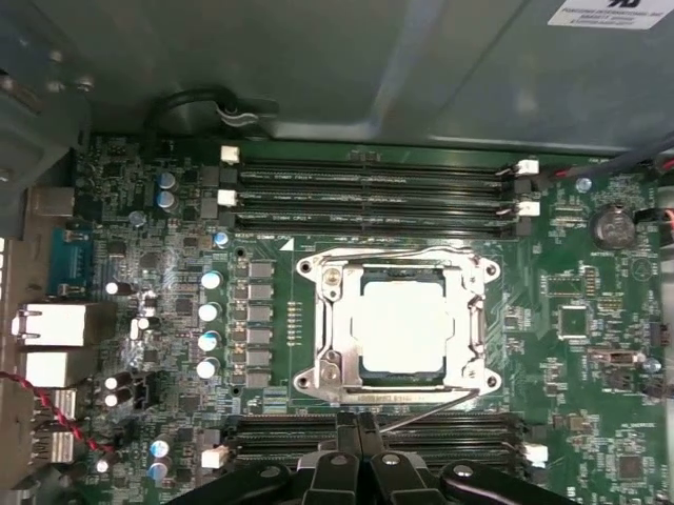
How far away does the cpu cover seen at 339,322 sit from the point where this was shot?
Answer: The cpu cover seen at 339,322 appears at a camera distance of 19.9 centimetres.
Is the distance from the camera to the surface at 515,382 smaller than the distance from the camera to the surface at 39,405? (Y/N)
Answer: N
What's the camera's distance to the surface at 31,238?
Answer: The camera is separated from the surface at 31,238 by 17.2 centimetres.
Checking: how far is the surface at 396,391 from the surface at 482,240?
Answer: The surface at 396,391 and the surface at 482,240 are 8.8 centimetres apart.
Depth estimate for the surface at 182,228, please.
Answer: In camera coordinates, the surface at 182,228 has a depth of 20.2 centimetres.
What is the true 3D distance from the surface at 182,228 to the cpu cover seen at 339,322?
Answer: A straight line from the surface at 182,228 to the cpu cover seen at 339,322 would be 8.8 centimetres long.
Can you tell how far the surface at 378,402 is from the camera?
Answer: Measured from the camera, the surface at 378,402 is 20.2 centimetres away.
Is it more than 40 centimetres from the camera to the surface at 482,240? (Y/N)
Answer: N
